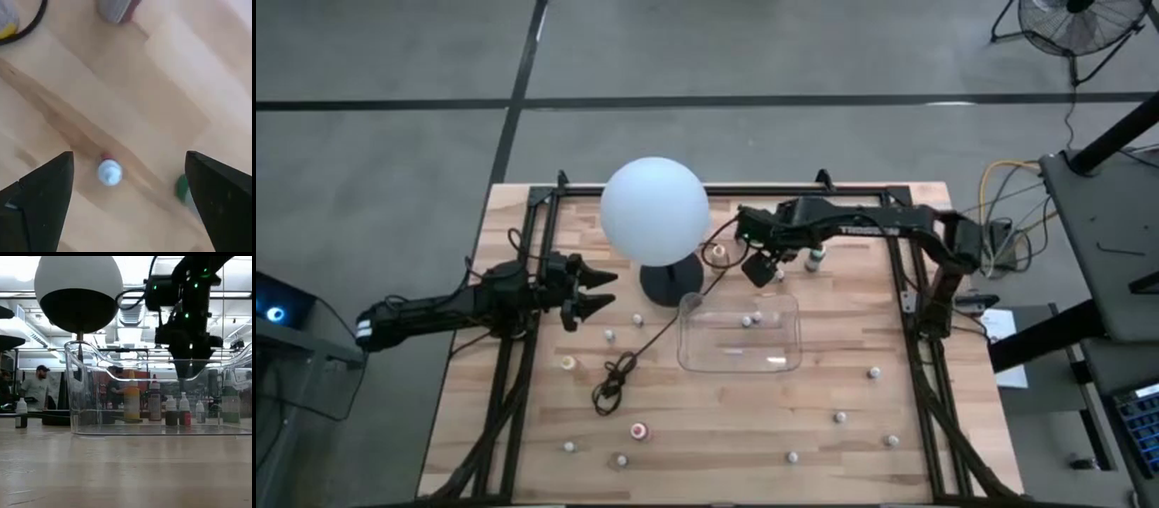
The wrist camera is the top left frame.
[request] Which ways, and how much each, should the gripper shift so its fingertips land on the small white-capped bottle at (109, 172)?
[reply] Go 1.4 cm left, 3.5 cm down and 4.9 cm forward.
